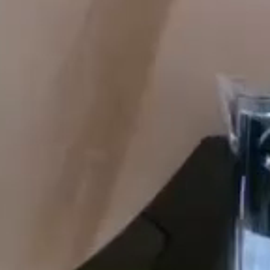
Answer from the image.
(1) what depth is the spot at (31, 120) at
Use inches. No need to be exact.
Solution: 4 in
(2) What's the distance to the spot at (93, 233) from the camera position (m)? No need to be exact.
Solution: 0.12 m
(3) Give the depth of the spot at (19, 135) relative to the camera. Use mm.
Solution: 114 mm
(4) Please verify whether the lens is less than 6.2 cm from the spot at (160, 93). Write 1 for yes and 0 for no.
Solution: 0
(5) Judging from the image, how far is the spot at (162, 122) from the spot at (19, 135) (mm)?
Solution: 26 mm
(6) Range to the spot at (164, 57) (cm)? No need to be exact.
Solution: 11 cm
